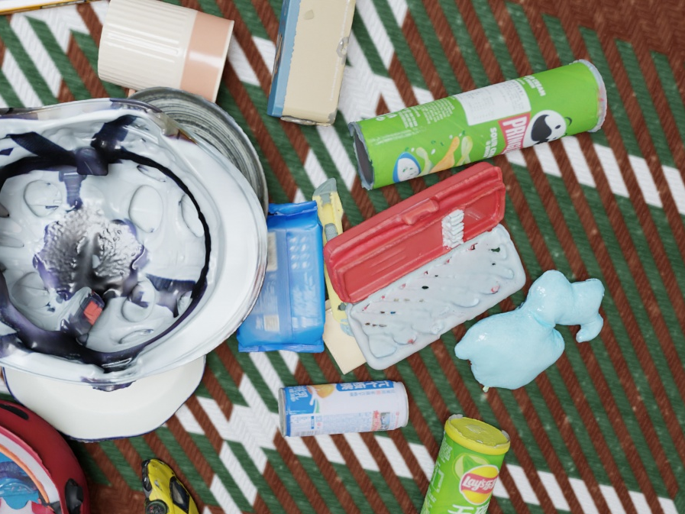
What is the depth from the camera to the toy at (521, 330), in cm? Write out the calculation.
Edge pixels: (473, 375), (600, 281)
Actual size across the view ≈ 17.2 cm
Apparent size = √((600 − 473)² + (375 − 281)²) = 158 px
Focal length ≈ 700 px
Depth = focal length × actual size / apparent size = 700 × 17.2 / 158 = 76.2 cm
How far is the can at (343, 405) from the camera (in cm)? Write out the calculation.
Edge pixels: (278, 412), (408, 403)
Actual size across the view ≈ 14.0 cm
Apparent size = √((408 − 278)² + (412 − 403)²) = 130 px
Depth = focal length × actual size / apparent size = 700 × 14.0 / 130 = 75.4 cm
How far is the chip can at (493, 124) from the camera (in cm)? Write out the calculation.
Edge pixels: (355, 156), (605, 91)
Actual size across the view ≈ 25.2 cm
Apparent size = √((605 − 355)² + (156 − 91)²) = 258 px
Depth = focal length × actual size / apparent size = 700 × 25.2 / 258 = 68.4 cm
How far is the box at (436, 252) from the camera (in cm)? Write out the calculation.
Edge pixels: (330, 285), (505, 199)
Actual size across the view ≈ 19.8 cm
Apparent size = √((505 − 330)² + (285 − 199)²) = 195 px
Depth = focal length × actual size / apparent size = 700 × 19.8 / 195 = 71.1 cm
